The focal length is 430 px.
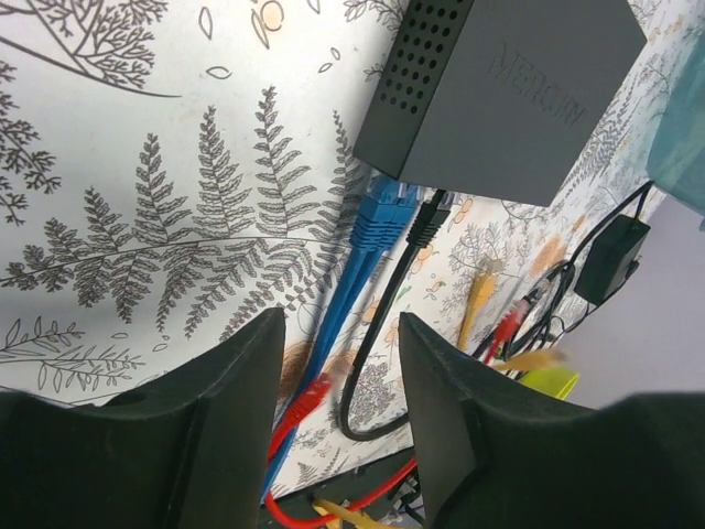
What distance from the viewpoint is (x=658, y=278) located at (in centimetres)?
67.9

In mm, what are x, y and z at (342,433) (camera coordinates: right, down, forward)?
(-1, 117, 306)

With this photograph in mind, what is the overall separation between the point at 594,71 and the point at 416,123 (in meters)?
0.123

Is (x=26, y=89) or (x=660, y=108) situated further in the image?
(x=660, y=108)

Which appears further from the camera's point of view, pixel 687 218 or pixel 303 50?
pixel 687 218

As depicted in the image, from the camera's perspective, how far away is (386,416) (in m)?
0.349

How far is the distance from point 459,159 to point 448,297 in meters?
0.149

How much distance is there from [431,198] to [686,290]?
0.663 meters

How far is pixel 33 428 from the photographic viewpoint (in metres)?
0.035

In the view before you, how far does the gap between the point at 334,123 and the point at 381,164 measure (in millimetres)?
22

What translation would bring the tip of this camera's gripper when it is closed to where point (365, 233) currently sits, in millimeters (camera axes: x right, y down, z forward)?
(10, -32, 21)

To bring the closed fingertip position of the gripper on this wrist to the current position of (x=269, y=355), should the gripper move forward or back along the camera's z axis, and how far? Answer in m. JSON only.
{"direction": "back", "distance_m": 0.028}

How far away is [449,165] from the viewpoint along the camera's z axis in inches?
6.53

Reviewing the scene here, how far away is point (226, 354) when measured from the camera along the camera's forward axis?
10.0 centimetres

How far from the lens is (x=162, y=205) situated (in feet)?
0.410

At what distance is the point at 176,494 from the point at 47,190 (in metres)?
0.082

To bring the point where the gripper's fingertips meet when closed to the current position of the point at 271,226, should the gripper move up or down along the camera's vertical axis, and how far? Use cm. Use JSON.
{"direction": "up", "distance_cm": 3.3}

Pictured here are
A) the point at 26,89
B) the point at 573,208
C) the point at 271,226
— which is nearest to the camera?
the point at 26,89

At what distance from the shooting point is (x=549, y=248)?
1.305ft

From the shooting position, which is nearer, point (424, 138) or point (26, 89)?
point (26, 89)

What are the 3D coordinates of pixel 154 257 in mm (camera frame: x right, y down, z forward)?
(-58, -3, 132)

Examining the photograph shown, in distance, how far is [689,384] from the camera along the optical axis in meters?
0.637

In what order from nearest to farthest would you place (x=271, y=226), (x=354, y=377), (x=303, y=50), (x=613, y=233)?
(x=303, y=50), (x=271, y=226), (x=354, y=377), (x=613, y=233)

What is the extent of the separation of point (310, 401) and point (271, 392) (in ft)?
0.287

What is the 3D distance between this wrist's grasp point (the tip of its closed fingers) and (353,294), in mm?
45

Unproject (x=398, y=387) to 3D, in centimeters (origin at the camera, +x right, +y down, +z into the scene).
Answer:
(4.2, 9.1, 33.0)

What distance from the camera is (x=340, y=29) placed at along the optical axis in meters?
0.132
